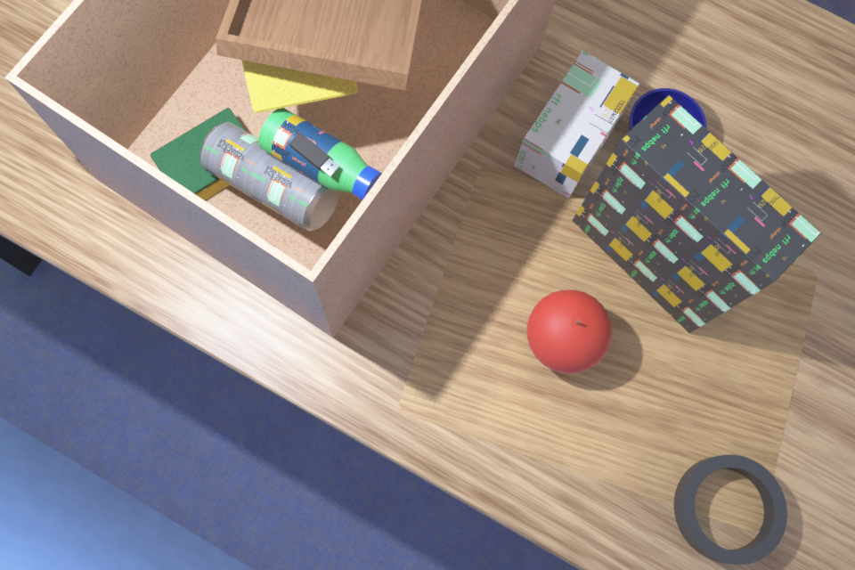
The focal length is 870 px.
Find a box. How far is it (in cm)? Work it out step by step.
Position in the image: (575, 124)
Edges: (538, 180), (610, 67)
Size in the image = sqrt((610 - 538)^2 + (180 - 67)^2) = 134 px
Physical size ≈ 13.3 cm
Depth = focal length * physical size / size in the image = 870 * 13.3 / 134 = 86.4 cm
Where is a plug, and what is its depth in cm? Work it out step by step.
Position in the image: (313, 154)
Edges: (294, 138), (335, 171)
Size in the image = sqrt((335 - 294)^2 + (171 - 138)^2) = 53 px
Physical size ≈ 4.6 cm
Depth = focal length * physical size / size in the image = 870 * 4.6 / 53 = 75.5 cm
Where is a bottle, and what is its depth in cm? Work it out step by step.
Position in the image: (337, 150)
Edges: (306, 176), (331, 134)
Size in the image = sqrt((331 - 306)^2 + (176 - 134)^2) = 49 px
Physical size ≈ 4.3 cm
Depth = focal length * physical size / size in the image = 870 * 4.3 / 49 = 76.3 cm
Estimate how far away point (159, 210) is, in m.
0.82
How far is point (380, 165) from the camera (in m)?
0.92
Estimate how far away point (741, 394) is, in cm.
87.0
